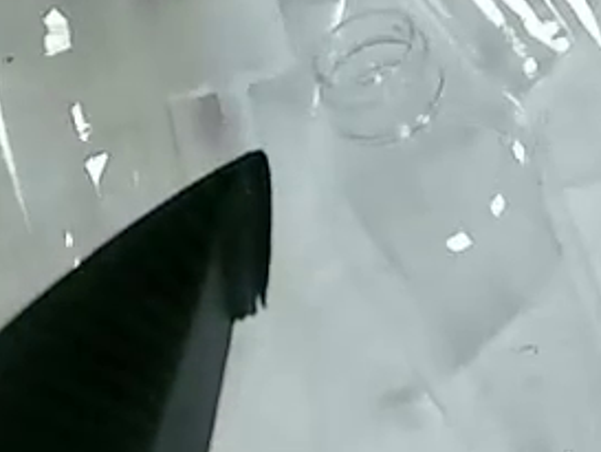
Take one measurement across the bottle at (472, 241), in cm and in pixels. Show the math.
Physical size ≈ 4.1 cm
Edge pixels: (395, 275), (545, 210)
Size in the image = sqrt((545 - 395)^2 + (275 - 210)^2) = 163 px
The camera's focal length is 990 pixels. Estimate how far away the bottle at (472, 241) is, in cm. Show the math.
Depth = focal length * physical size / size in the image = 990 * 4.1 / 163 = 24.9 cm
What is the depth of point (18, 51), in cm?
18.9
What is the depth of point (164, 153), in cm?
20.3
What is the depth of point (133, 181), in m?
0.202
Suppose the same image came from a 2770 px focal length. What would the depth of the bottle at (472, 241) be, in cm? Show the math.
Depth = focal length * physical size / size in the image = 2770 * 4.1 / 163 = 69.7 cm
